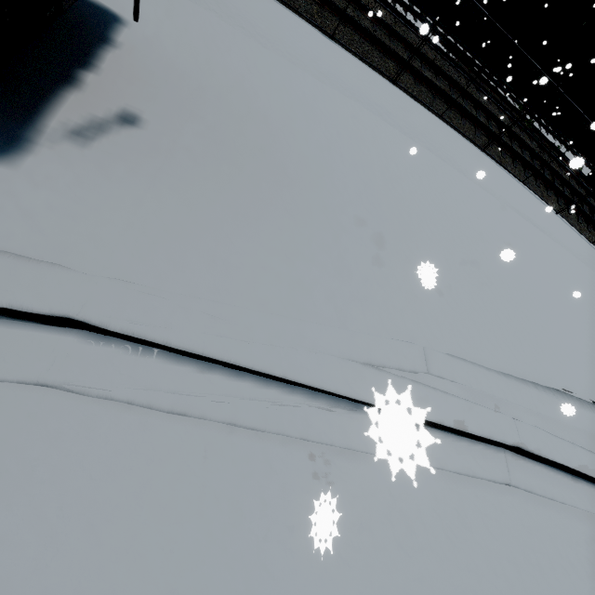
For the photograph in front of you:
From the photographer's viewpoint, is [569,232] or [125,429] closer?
[125,429]

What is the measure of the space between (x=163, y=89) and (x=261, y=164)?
1335 mm

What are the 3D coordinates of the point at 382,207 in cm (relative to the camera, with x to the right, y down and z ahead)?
(130, -137, 454)

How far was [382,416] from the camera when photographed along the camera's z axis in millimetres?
674

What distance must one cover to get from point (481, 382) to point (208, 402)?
3.30 m

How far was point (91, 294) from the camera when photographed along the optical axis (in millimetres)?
2057

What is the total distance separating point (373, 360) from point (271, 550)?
176cm

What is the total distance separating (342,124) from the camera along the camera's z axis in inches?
203

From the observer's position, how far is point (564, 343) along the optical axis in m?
5.58

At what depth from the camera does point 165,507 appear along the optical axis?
197cm

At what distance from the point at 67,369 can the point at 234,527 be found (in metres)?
1.59

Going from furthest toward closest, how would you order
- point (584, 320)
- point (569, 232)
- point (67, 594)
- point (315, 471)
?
1. point (569, 232)
2. point (584, 320)
3. point (315, 471)
4. point (67, 594)

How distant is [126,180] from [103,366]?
1.62 metres

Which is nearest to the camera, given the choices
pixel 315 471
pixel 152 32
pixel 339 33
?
pixel 315 471

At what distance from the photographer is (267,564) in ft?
6.91

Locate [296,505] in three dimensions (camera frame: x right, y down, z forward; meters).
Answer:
(-0.01, 1.65, 2.36)

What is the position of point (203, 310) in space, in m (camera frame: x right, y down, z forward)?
(-0.76, 0.11, 2.40)

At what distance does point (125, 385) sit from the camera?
211cm

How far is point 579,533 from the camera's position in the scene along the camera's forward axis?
12.5ft

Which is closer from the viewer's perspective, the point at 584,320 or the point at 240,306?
the point at 240,306

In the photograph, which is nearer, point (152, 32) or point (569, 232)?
point (152, 32)

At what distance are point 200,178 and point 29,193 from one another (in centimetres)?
137

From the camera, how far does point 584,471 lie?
398 centimetres
